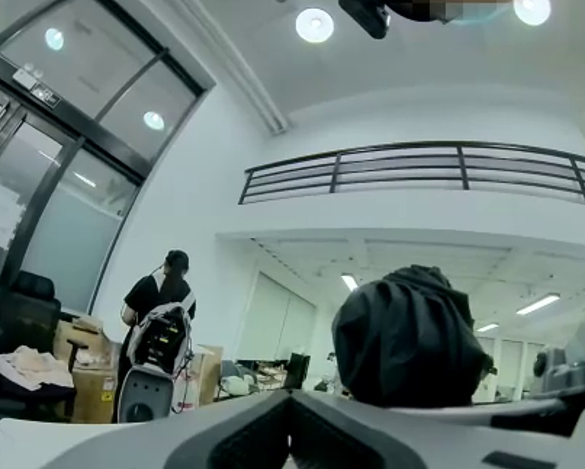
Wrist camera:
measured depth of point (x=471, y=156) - 215.6 centimeters
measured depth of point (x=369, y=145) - 283.1 centimeters
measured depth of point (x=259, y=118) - 402.7 centimeters
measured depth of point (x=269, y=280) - 447.1 centimeters
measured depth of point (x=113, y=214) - 225.3 centimeters
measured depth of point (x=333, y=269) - 408.2 centimeters
